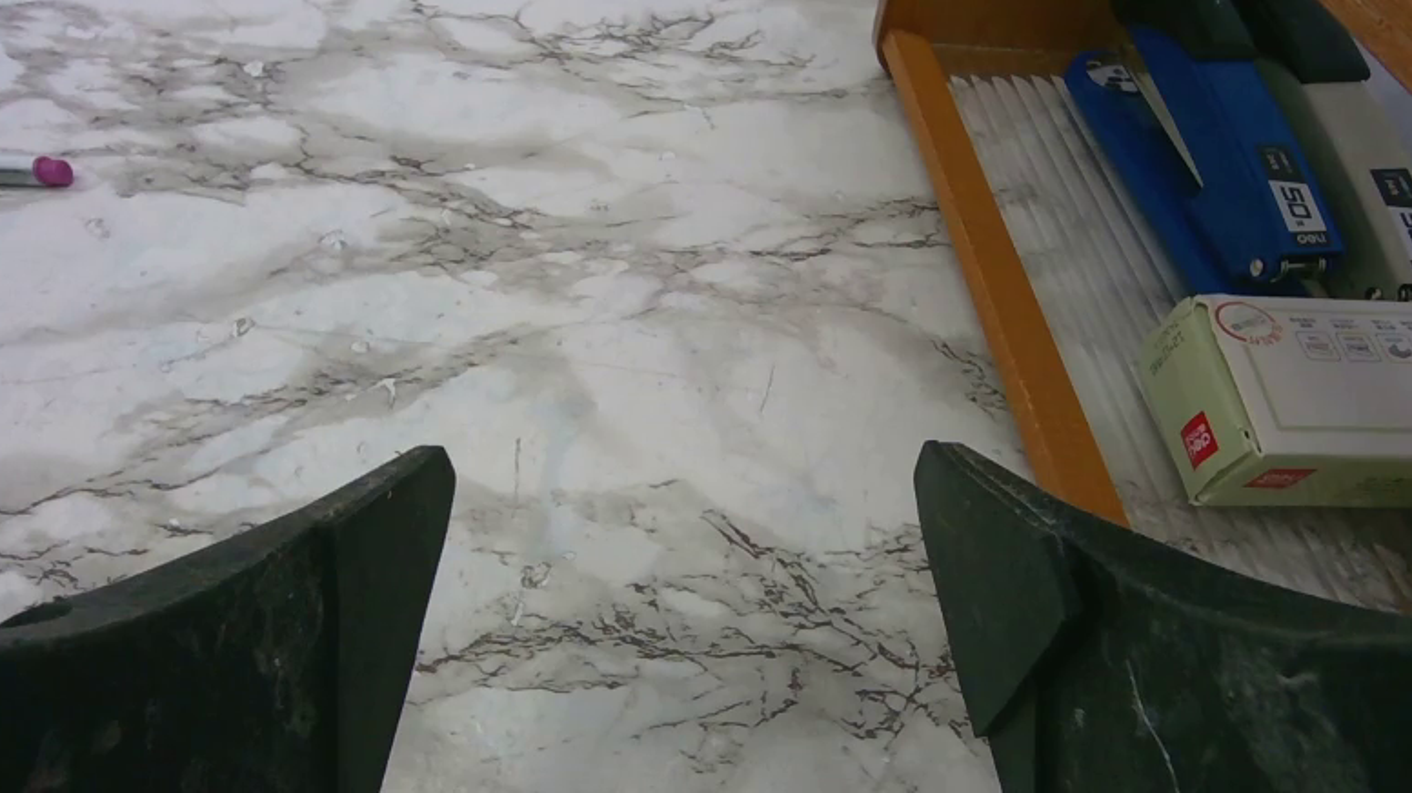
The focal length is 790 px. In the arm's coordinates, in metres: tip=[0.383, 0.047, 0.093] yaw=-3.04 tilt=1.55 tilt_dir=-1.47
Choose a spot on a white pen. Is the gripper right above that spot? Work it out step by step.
White pen: pixel (4, 170)
Where the gripper would land: (678, 618)
Offset right in the image ≈ -0.255 m
Offset up in the image ≈ 0.161 m
Image right, in the arm's axes = (cos(yaw), sin(yaw)) = (cos(-3.04), sin(-3.04)) = (-0.995, -0.101)
Image up, in the arm's axes = (-sin(yaw), cos(yaw)) = (0.101, -0.995)
Move = offset right * image right + offset up * image up = -0.255 * (-0.995, -0.101) + 0.161 * (0.101, -0.995) = (0.270, -0.134) m
Target = tip + move = (0.383, 0.047) + (0.270, -0.134) = (0.653, -0.087) m
Length of the move = sqrt(0.270^2 + (-0.134)^2) = 0.301 m
Lined up (within 0.02 m)? 0.301 >= 0.02, so no
